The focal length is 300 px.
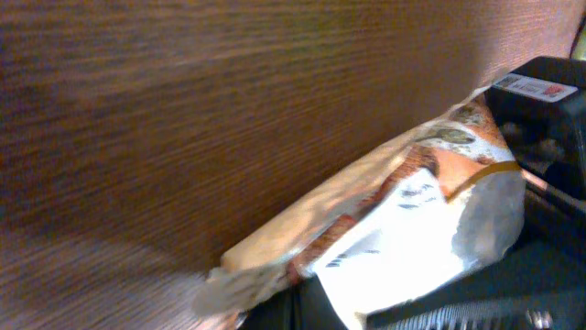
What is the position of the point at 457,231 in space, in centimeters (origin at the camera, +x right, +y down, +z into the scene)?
(5.7, 2.3, 10.3)

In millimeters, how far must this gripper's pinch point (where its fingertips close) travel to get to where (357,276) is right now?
21

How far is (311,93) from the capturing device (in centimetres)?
8.5

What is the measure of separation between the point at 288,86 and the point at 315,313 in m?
0.06

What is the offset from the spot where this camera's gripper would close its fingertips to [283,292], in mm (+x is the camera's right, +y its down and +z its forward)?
(-2, -4, -25)

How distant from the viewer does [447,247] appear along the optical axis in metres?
0.10

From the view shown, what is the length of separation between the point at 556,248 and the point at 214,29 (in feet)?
0.46

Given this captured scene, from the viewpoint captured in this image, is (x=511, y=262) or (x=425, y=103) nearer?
(x=511, y=262)

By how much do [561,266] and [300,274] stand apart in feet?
0.32

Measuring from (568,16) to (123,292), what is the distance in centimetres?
35.4

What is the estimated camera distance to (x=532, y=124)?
11.8 centimetres

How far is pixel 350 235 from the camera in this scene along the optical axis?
0.09m

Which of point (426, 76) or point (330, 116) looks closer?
point (330, 116)

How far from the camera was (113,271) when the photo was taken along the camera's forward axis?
0.07 meters

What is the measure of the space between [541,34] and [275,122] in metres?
0.24

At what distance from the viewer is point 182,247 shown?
0.07 metres

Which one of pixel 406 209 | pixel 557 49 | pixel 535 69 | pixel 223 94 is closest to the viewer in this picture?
pixel 223 94

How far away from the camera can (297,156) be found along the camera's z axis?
0.298 ft

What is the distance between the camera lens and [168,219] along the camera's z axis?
69 millimetres

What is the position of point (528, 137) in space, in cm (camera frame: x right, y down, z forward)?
(9.9, -1.2, 12.4)

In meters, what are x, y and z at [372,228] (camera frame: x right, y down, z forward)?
(0.023, 0.019, 0.089)

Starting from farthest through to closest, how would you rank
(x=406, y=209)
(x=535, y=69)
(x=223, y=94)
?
(x=535, y=69), (x=406, y=209), (x=223, y=94)

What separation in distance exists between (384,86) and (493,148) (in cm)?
4.5

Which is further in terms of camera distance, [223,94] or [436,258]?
[436,258]

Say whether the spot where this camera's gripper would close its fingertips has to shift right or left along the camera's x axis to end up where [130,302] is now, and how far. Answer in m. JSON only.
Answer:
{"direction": "left", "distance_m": 0.038}

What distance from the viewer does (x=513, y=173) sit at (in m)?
0.10

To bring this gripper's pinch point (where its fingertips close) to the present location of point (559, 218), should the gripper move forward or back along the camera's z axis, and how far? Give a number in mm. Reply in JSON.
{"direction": "forward", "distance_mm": 26}
